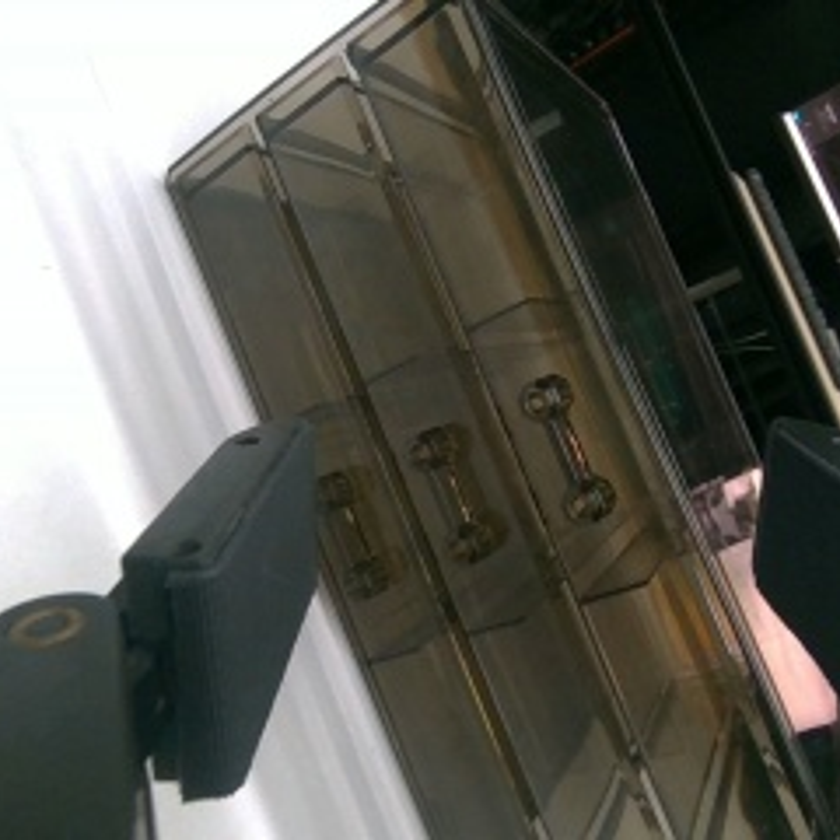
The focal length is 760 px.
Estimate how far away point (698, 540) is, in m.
0.17
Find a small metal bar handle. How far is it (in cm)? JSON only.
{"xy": [474, 537], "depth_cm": 19.4}
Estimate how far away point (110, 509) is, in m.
0.17
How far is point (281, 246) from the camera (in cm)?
20.8
